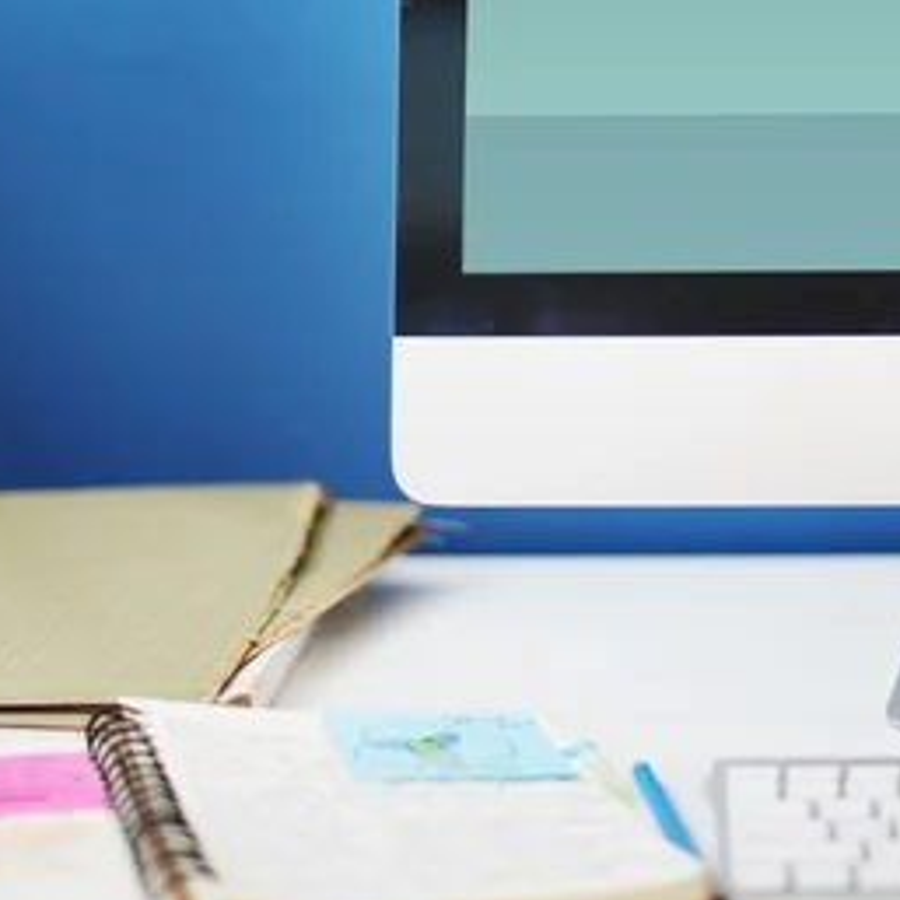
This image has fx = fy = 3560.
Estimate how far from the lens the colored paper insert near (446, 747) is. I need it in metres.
About 1.14 m.

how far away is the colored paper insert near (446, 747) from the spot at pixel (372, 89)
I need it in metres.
About 0.39 m.

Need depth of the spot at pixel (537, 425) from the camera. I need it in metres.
About 1.19 m.

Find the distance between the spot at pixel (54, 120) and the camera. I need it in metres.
About 1.45 m.

